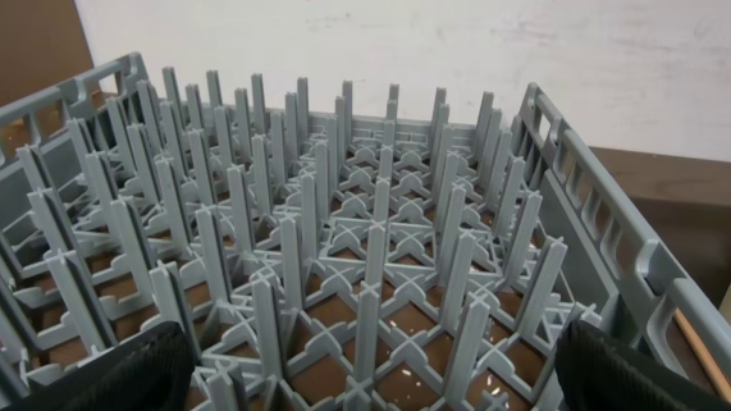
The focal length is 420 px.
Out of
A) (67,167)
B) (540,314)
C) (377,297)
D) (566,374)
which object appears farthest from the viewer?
(67,167)

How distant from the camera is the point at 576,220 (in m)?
0.320

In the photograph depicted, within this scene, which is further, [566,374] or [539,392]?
[539,392]

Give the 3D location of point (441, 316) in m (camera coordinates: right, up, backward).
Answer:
(0.051, -0.076, -0.285)

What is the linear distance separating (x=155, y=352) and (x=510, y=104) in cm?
56.4

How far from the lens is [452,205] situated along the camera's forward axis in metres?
0.298

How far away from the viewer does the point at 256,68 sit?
1.957 feet

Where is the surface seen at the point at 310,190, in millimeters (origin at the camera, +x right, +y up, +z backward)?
(-41, 12, -309)

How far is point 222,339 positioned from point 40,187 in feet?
0.660

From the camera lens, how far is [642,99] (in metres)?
0.532

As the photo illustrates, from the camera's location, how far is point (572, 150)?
13.44 inches

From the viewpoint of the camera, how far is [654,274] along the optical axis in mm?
229

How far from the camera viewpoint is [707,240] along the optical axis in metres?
0.405

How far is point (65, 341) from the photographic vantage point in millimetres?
271

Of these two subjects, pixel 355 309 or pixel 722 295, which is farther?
pixel 722 295

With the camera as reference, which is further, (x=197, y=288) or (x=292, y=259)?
(x=197, y=288)

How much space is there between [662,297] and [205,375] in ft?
0.837

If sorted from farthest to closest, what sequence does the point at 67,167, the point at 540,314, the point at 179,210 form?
the point at 67,167 > the point at 179,210 > the point at 540,314

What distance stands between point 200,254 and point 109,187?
84 millimetres

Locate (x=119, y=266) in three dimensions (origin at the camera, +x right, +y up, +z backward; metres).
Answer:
(-0.185, -0.046, -0.313)

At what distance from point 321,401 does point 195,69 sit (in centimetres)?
54.4

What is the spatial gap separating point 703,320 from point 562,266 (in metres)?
0.144

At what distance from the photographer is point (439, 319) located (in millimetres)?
287
